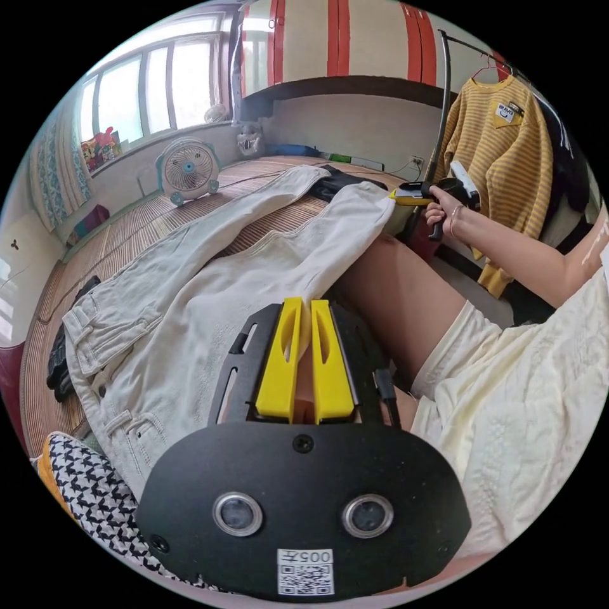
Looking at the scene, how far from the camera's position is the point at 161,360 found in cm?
23.8

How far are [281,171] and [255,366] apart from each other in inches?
50.69

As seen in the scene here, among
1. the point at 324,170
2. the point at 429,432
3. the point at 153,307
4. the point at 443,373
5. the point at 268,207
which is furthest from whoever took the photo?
the point at 324,170

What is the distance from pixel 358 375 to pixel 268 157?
7.034 ft

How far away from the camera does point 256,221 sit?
19.92 inches

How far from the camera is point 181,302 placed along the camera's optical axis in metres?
0.282

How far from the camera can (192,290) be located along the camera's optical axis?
29.6 cm

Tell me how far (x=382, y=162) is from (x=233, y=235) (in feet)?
5.312

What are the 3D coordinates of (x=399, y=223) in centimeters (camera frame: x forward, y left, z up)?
(76.3, -45.6, 42.4)

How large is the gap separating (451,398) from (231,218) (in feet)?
2.090

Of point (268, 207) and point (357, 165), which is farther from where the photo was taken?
point (357, 165)

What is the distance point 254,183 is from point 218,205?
30.7 centimetres

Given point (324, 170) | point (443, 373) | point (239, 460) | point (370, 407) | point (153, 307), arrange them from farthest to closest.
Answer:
point (324, 170) > point (153, 307) > point (443, 373) > point (370, 407) > point (239, 460)

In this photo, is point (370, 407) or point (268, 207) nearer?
point (370, 407)

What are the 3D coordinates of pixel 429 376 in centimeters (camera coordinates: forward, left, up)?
(25.0, -20.6, -11.5)

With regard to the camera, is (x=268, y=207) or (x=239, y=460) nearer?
(x=239, y=460)

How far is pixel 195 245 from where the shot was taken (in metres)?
0.406

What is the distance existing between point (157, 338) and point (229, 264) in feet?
0.674

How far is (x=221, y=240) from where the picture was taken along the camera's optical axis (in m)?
0.401

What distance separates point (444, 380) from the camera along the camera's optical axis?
0.220 m

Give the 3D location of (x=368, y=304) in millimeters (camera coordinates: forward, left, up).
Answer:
(327, -113, 8)

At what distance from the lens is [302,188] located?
63.9 centimetres

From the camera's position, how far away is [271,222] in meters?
0.503
